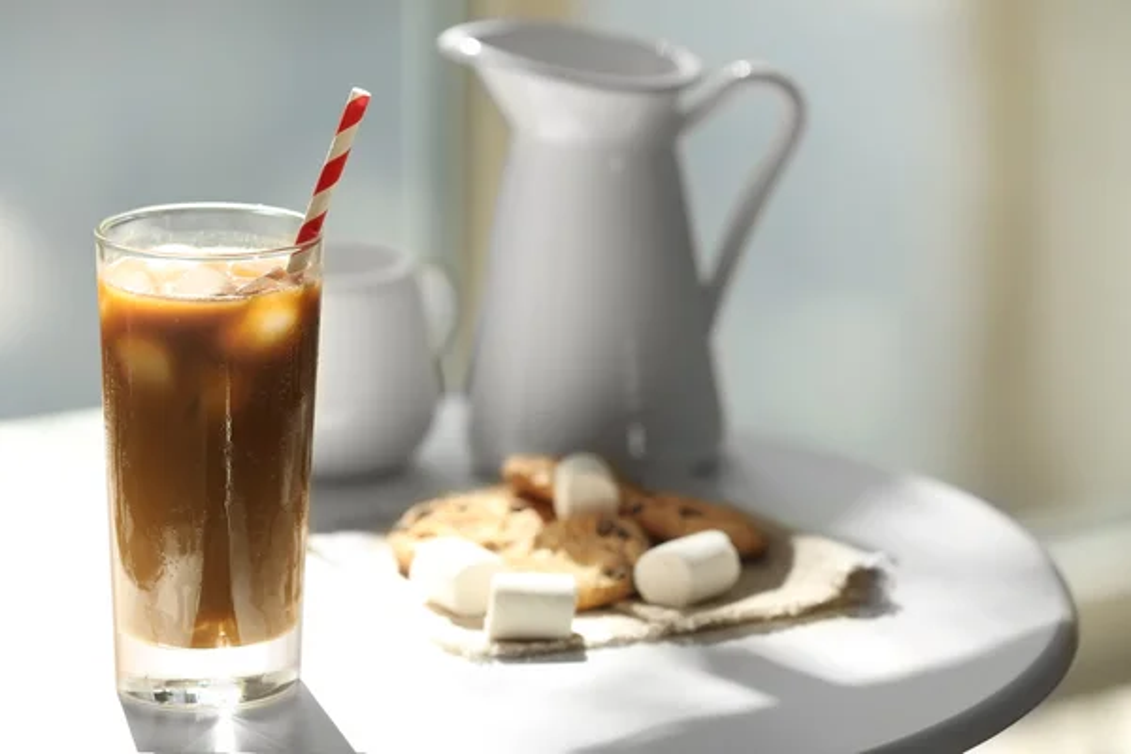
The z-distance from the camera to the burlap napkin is 36 in.
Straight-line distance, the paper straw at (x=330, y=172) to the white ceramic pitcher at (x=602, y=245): 9 in.
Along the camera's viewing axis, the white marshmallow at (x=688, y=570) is 36 in out.
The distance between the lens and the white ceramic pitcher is 41 in.
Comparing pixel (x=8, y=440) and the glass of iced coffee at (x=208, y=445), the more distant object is pixel (x=8, y=440).
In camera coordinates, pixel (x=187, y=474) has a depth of 32 in.
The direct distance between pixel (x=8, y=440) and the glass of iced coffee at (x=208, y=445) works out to 12 in.
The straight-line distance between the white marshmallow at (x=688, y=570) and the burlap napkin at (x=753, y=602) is 1 in.
